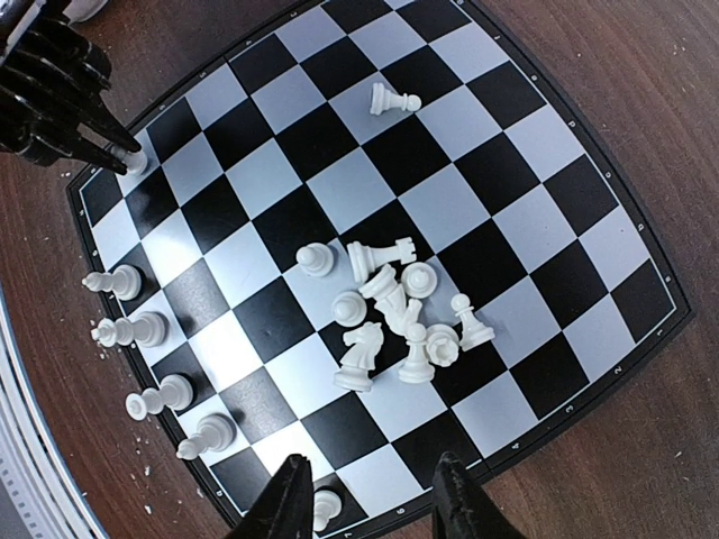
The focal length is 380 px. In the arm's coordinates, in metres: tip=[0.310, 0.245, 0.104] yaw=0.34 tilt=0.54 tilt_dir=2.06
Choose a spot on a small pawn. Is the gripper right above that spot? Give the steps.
Small pawn: at (216, 429)
Spot straight below the gripper: (386, 405)
Offset right in the picture: about -0.084 m
Offset up in the picture: about -0.015 m
Picture right, in the arm's axes = (cos(yaw), sin(yaw)) = (cos(0.34), sin(0.34)) = (0.943, 0.333)
Picture up, in the arm's axes = (-sin(yaw), cos(yaw)) = (-0.333, 0.943)
Move = offset right * picture right + offset up * picture up = -0.084 * (0.943, 0.333) + (-0.015) * (-0.333, 0.943) = (-0.074, -0.042) m
Target = tip + move = (0.310, 0.245) + (-0.074, -0.042) = (0.236, 0.203) m
Length of the move = sqrt((-0.074)^2 + (-0.042)^2) = 0.085 m
Lined up (within 0.02 m)? 0.085 >= 0.02, so no
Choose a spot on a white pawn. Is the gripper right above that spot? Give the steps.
White pawn: at (175, 395)
Spot straight below the gripper: (386, 405)
Offset right in the picture: about -0.104 m
Offset up in the picture: about 0.002 m
Picture right, in the arm's axes = (cos(yaw), sin(yaw)) = (cos(0.34), sin(0.34)) = (0.943, 0.333)
Picture up, in the arm's axes = (-sin(yaw), cos(yaw)) = (-0.333, 0.943)
Move = offset right * picture right + offset up * picture up = -0.104 * (0.943, 0.333) + 0.002 * (-0.333, 0.943) = (-0.099, -0.033) m
Target = tip + move = (0.310, 0.245) + (-0.099, -0.033) = (0.211, 0.212) m
Length of the move = sqrt((-0.099)^2 + (-0.033)^2) = 0.104 m
Lined up (within 0.02 m)? 0.104 >= 0.02, so no
